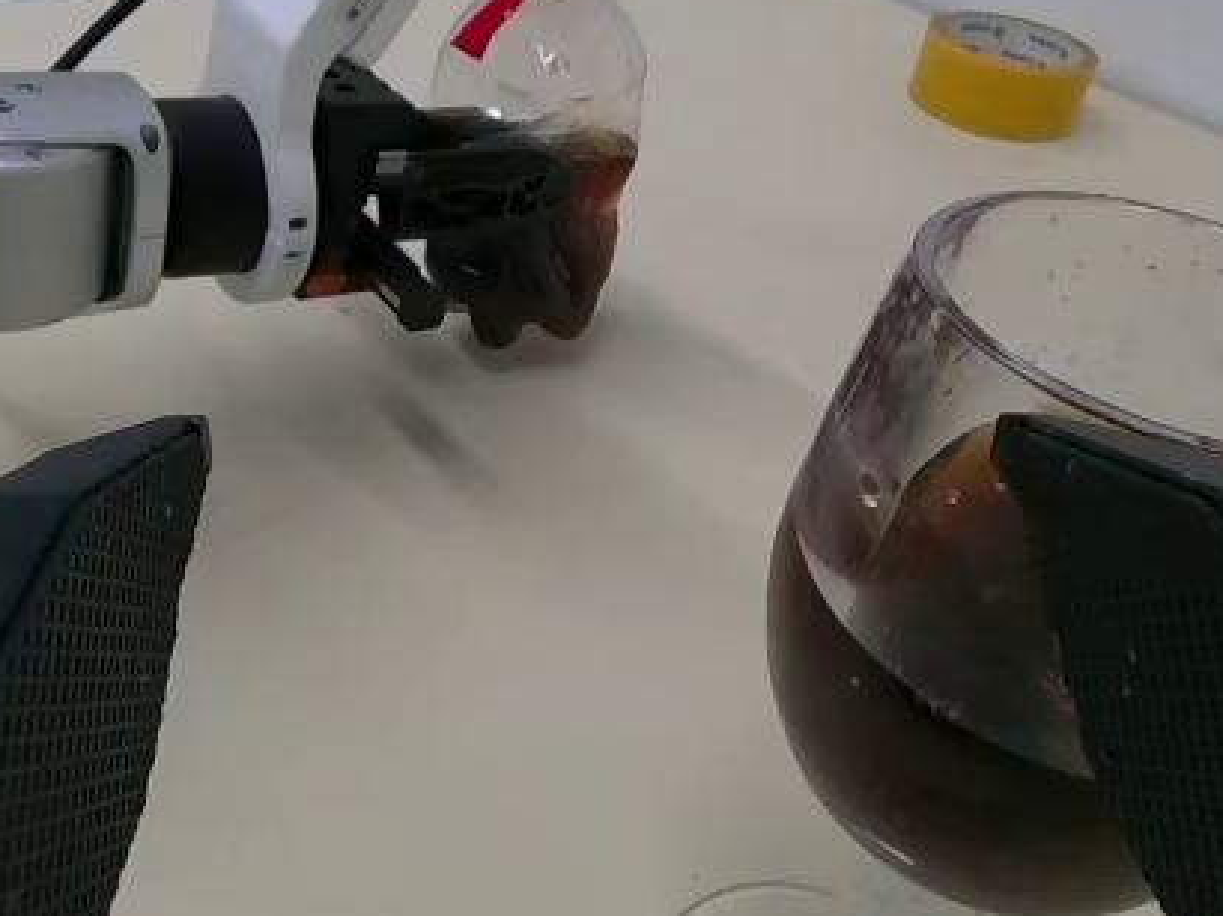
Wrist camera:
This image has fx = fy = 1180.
### How broad is the yellow cap seen at x=1006, y=79?
A. 26.5 centimeters B. 15.0 centimeters C. 8.5 centimeters
C

